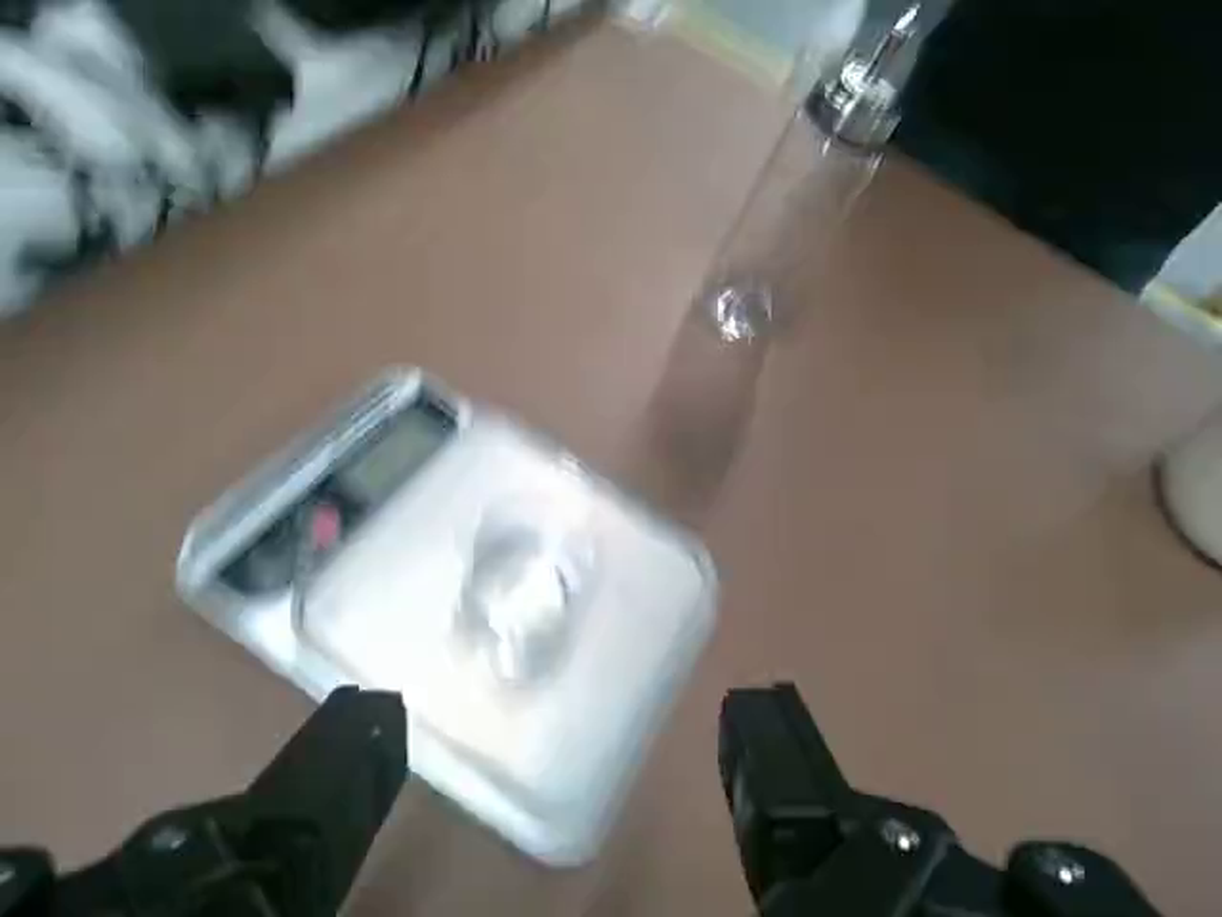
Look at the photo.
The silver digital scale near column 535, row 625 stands 3.6 centimetres high.
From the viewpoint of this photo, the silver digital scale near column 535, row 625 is 31.1 centimetres away.
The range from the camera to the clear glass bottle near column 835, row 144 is 40.0 centimetres.
